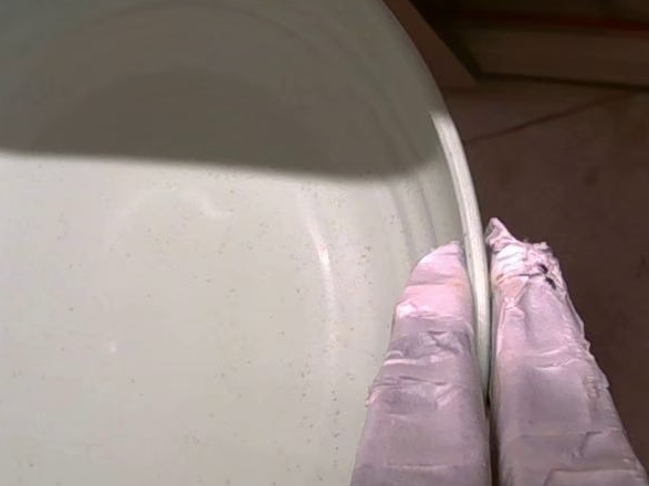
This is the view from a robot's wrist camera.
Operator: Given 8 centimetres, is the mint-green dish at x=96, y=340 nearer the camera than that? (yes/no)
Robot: no
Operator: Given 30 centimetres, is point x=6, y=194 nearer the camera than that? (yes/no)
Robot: yes
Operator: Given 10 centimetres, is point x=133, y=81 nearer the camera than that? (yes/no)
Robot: no
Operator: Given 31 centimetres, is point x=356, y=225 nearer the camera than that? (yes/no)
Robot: yes
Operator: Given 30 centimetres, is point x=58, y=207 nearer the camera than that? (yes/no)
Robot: yes
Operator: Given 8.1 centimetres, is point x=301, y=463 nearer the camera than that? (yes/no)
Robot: no
